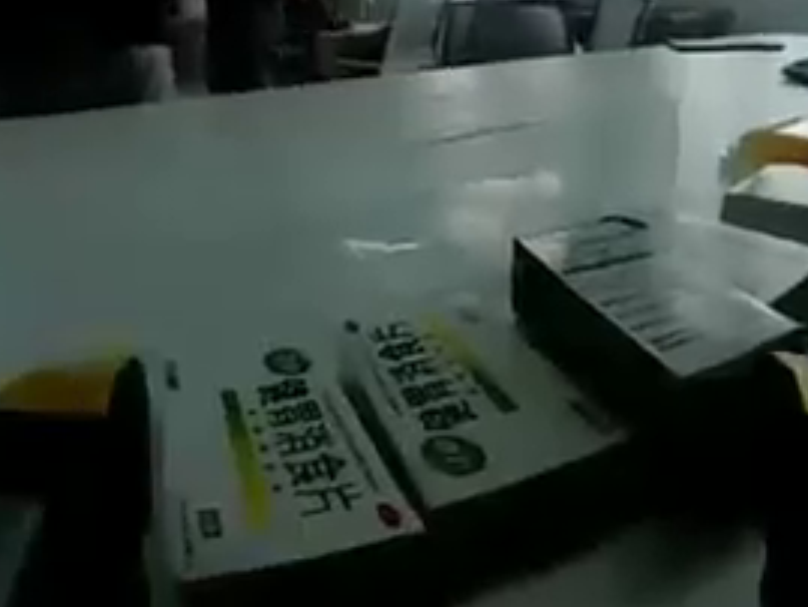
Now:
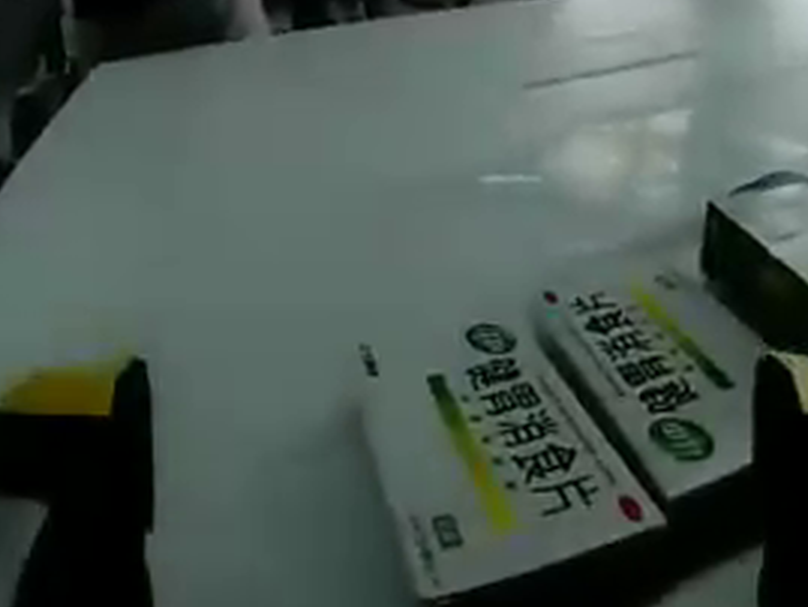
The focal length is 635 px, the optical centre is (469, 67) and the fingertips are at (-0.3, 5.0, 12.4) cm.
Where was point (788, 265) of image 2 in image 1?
[579, 294]
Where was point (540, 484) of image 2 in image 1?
[305, 488]
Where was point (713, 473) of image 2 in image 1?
[480, 487]
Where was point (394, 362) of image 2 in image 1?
[194, 379]
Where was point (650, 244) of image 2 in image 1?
[480, 284]
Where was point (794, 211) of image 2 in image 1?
[598, 246]
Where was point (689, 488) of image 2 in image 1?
[453, 499]
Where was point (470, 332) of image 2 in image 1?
[270, 355]
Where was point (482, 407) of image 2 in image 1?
[266, 419]
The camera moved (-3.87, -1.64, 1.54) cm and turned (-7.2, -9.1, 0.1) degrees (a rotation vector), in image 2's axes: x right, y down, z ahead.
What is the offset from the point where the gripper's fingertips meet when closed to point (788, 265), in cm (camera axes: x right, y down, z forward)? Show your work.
Match in image 1: (579, 294)
Lens distortion: too large to triangulate
Estimated depth ≈ 19.0 cm
Right of the camera ≈ 10.9 cm
Down from the camera ≈ 6.8 cm
Offset = (right, down, depth) - fingertips = (10.9, 6.8, 19.0) - (-0.3, 5.0, 12.4) = (11.2, 1.8, 6.6) cm
Between the fingers? no
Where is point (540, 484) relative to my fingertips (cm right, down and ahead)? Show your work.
Match in image 1: (305, 488)
Lens distortion: too large to triangulate
Estimated depth ≈ 14.0 cm
Right of the camera ≈ 1.9 cm
Down from the camera ≈ 10.9 cm
Offset = (right, down, depth) - fingertips = (1.9, 10.9, 14.0) - (-0.3, 5.0, 12.4) = (2.2, 5.9, 1.6) cm
Between the fingers? no
